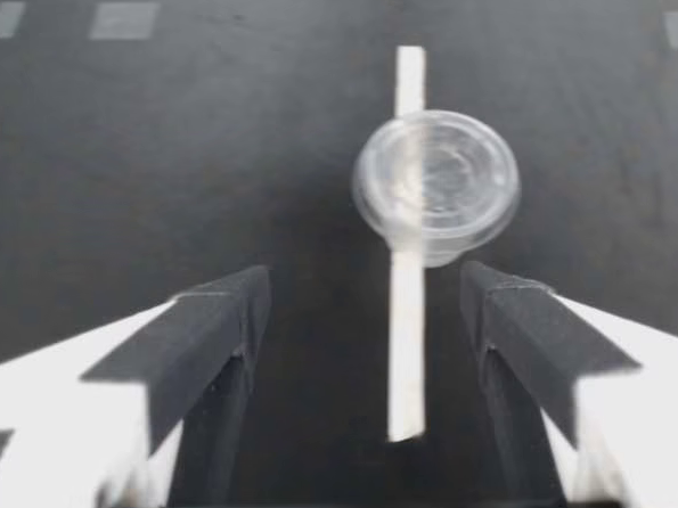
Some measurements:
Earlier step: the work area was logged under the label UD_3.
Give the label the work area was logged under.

UD_3

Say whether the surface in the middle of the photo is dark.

Yes, it is dark.

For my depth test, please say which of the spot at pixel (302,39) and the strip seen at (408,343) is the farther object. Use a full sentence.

Of the spot at pixel (302,39) and the strip seen at (408,343), the camera is farther from the spot at pixel (302,39).

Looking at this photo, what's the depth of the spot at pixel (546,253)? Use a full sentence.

In this image, the depth of the spot at pixel (546,253) is roughly 227 mm.

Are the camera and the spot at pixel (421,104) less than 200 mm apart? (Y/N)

N

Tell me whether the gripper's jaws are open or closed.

Open

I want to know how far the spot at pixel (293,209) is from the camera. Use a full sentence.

From the lens, the spot at pixel (293,209) is about 239 mm away.

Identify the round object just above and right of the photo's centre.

It is a clear, round plastic container or lid.

